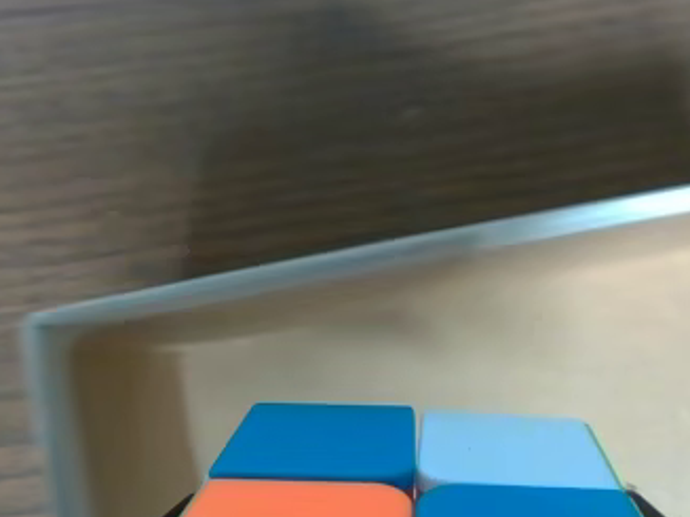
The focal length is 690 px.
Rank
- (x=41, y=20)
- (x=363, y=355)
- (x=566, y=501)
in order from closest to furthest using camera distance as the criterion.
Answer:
(x=566, y=501)
(x=363, y=355)
(x=41, y=20)

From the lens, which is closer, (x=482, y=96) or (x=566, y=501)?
(x=566, y=501)

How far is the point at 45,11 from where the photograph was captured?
8.88 inches

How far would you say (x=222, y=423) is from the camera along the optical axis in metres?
0.204

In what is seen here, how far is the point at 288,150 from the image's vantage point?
220 mm

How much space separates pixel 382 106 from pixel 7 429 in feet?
0.487

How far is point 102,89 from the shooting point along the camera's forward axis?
0.727 ft

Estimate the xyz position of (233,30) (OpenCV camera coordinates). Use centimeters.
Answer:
(-3.5, -7.3, 22.7)

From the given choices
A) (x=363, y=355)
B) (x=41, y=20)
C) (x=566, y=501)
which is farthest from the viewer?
(x=41, y=20)

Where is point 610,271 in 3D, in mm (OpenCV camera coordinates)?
(83, 4, 209)

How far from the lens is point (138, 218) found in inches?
8.45

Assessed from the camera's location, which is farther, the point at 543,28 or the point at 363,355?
the point at 543,28

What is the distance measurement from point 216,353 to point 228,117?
7.4 centimetres

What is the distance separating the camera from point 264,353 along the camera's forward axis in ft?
0.672

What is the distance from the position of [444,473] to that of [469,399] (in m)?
0.124

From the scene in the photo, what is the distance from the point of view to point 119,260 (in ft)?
0.696

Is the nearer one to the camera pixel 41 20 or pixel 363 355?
pixel 363 355

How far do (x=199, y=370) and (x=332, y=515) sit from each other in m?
0.139

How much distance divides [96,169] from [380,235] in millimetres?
89

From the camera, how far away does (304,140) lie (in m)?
0.221

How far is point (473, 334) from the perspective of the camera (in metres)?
0.201

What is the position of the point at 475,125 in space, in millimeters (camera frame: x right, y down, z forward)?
(43, -43, 224)

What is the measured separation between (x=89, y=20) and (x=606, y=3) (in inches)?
6.76
